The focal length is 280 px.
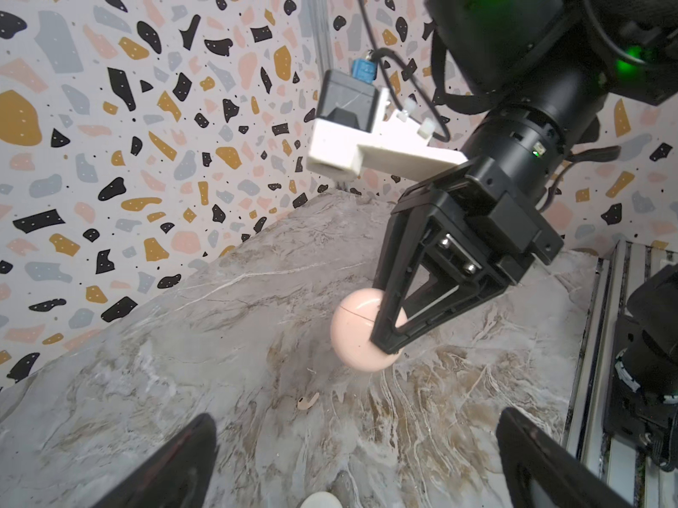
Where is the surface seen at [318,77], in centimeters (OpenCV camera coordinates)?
(-5.3, -44.9, 80.7)

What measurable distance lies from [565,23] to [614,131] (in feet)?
1.745

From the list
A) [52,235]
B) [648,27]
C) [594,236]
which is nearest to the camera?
[648,27]

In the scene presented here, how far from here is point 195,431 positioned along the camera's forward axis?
0.277 feet

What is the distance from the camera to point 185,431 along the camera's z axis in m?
0.084

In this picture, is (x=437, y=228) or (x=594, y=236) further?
(x=594, y=236)

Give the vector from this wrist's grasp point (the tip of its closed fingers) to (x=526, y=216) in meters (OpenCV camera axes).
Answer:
(0.088, -0.072, 0.044)

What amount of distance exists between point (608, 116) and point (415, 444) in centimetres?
61.9

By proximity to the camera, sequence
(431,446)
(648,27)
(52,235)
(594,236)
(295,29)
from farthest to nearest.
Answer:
1. (295,29)
2. (594,236)
3. (52,235)
4. (431,446)
5. (648,27)

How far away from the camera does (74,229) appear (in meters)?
0.523

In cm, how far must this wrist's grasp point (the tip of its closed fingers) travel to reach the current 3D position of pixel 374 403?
31.7

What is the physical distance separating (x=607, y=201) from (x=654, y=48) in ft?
1.826

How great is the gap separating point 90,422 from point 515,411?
558 millimetres

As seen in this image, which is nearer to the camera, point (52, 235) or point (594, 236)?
point (52, 235)

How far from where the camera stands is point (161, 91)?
1.837 feet

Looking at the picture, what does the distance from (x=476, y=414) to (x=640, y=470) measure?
0.166 metres

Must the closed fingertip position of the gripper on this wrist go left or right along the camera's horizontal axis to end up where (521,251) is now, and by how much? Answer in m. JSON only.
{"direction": "right", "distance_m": 0.087}

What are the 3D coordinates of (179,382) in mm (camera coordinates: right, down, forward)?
(-245, 186, 449)

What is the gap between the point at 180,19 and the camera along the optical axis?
550mm

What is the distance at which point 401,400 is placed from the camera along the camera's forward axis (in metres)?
0.374

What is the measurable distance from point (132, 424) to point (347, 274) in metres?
0.402

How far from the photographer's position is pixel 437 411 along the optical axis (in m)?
0.355

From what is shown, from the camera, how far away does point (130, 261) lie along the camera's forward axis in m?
0.598

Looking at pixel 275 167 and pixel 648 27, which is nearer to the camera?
pixel 648 27

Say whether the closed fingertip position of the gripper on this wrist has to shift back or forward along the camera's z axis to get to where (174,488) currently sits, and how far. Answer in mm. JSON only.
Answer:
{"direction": "back", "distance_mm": 18}

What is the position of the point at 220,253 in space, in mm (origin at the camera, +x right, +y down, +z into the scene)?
(-293, 2, 738)

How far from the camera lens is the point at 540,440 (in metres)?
0.071
